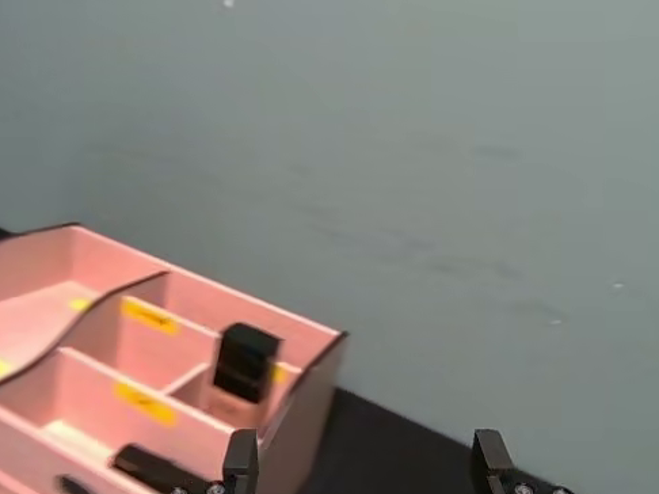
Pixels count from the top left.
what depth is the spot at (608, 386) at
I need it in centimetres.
around 48.5 cm
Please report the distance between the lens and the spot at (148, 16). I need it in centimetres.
around 60.8 cm
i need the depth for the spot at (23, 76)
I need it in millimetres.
around 708 mm
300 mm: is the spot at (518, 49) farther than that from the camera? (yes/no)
yes
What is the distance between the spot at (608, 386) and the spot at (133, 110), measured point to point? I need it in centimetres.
around 59.5 cm
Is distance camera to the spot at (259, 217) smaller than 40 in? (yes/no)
yes
